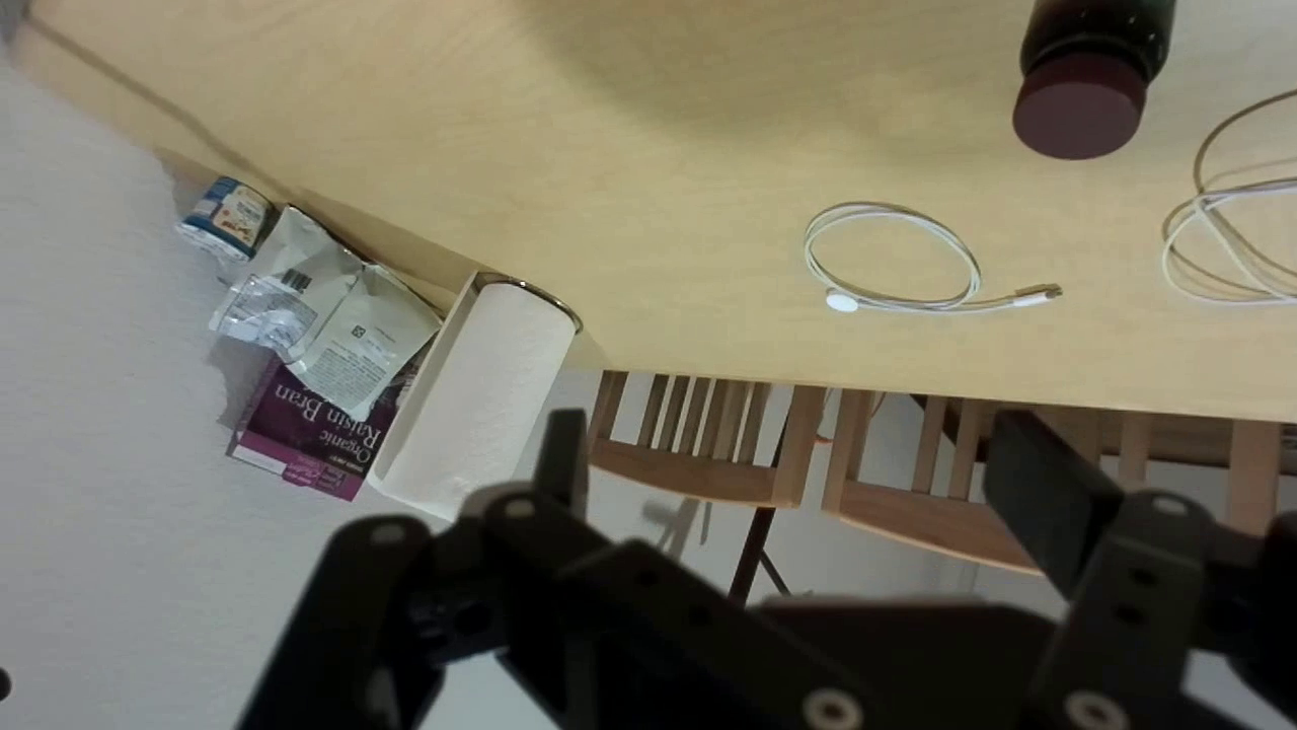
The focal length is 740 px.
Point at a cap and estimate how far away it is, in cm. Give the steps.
Pixel: (1079, 113)
Edge pixels: (1066, 158), (1093, 53)
Size in the image = √((1093 - 1066)² + (158 - 53)²) = 108 px
Real size ≈ 3.9 cm
Distance = focal length × real size / size in the image = 740 × 3.9 / 108 = 26.7 cm
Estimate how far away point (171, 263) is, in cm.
95.7
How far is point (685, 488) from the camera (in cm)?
119.3
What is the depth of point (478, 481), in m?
0.825
